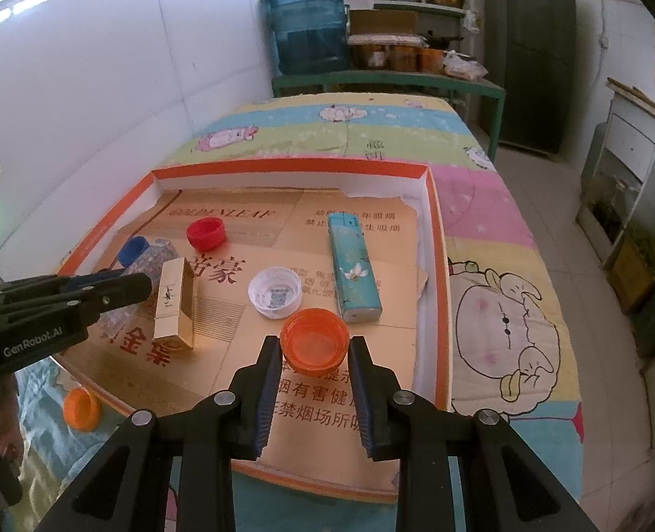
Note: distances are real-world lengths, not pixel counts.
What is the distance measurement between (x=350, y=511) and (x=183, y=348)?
12.6 centimetres

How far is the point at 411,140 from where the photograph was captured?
13.12 inches

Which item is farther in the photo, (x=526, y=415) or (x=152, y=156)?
(x=152, y=156)

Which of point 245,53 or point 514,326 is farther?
point 245,53

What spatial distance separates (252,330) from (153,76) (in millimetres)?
480

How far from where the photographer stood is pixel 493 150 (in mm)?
848

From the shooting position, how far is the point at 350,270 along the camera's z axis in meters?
0.163

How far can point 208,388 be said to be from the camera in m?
0.131

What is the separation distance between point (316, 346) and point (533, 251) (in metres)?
0.190

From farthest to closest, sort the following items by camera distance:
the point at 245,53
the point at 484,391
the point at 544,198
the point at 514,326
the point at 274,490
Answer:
the point at 544,198
the point at 245,53
the point at 514,326
the point at 484,391
the point at 274,490

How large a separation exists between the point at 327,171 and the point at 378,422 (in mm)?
210

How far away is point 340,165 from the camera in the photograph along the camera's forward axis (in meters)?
0.230

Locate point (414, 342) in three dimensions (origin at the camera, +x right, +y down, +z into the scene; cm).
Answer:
(4.7, 4.1, 14.2)

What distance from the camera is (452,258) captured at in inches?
7.29

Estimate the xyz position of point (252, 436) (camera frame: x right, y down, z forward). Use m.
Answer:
(-0.020, 0.047, 0.065)

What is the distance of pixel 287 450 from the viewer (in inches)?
4.28

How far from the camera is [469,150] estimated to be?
0.313 meters

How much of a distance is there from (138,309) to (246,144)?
28.3 cm

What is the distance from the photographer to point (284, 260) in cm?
18.6

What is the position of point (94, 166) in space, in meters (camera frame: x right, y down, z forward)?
(-0.317, -0.140, 0.267)

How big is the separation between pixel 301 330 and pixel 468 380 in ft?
0.300

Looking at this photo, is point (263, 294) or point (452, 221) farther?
point (452, 221)

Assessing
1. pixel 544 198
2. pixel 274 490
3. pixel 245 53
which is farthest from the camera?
pixel 544 198
